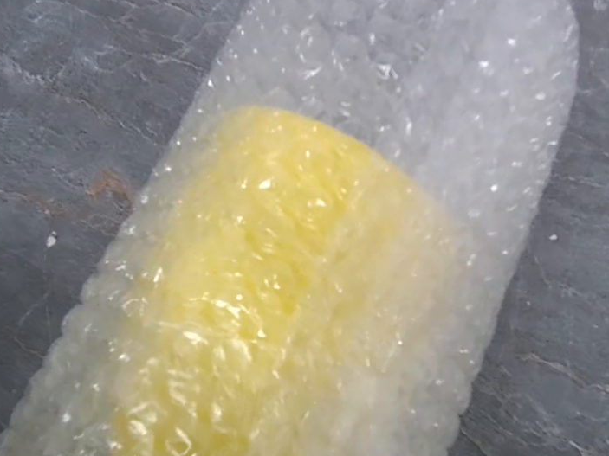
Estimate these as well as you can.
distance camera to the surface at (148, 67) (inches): 9.6
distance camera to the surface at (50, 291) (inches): 8.4
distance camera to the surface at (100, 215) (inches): 8.8
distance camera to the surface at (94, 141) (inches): 9.1
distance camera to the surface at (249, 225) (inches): 6.2
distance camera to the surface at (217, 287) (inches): 5.9
